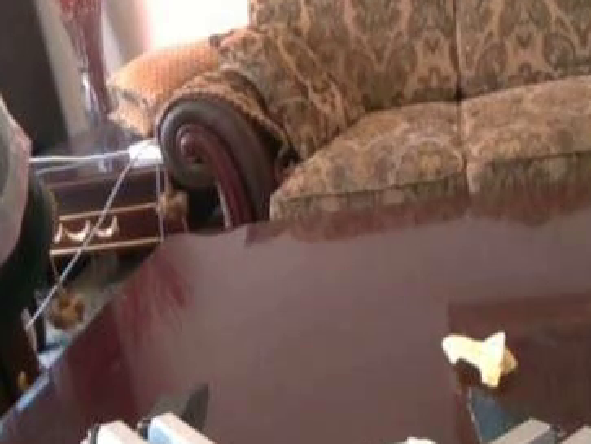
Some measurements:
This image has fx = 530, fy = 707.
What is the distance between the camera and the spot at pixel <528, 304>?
~63.3 cm.
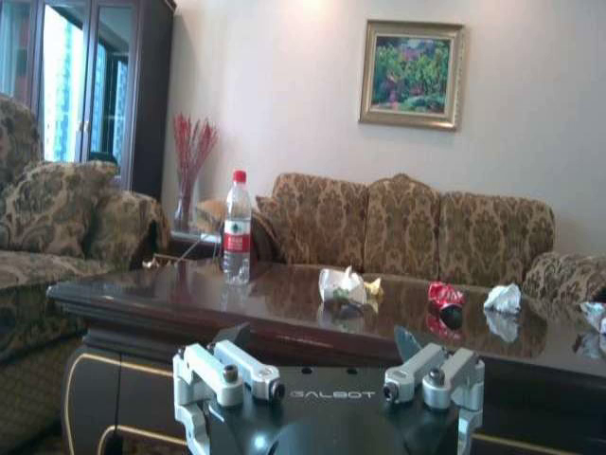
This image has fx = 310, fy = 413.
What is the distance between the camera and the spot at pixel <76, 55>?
~257.2 cm.
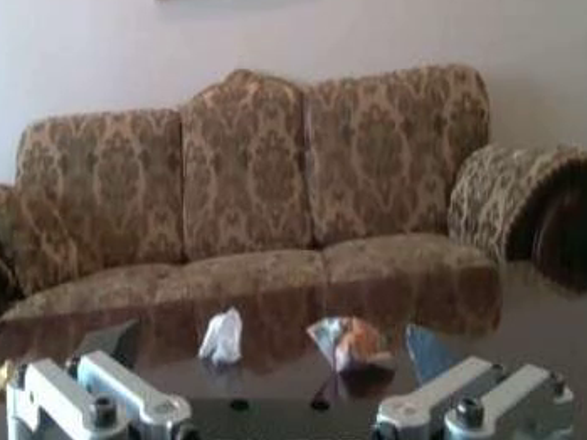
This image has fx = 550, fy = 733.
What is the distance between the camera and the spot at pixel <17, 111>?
~256.6 cm.
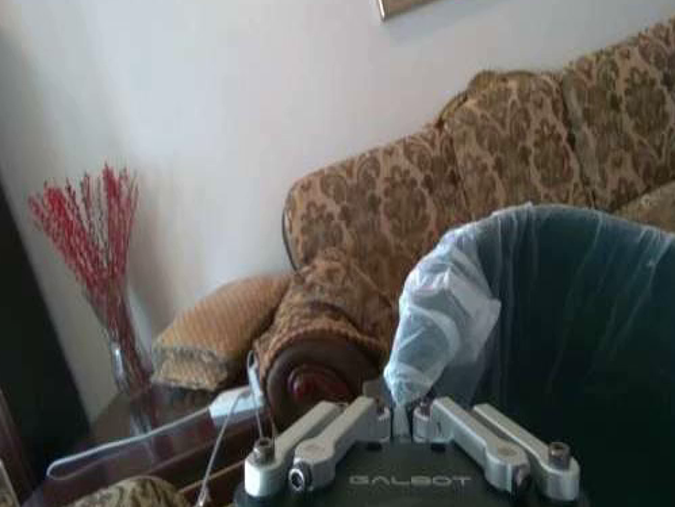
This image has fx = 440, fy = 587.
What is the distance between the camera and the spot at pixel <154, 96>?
~202.6 cm.
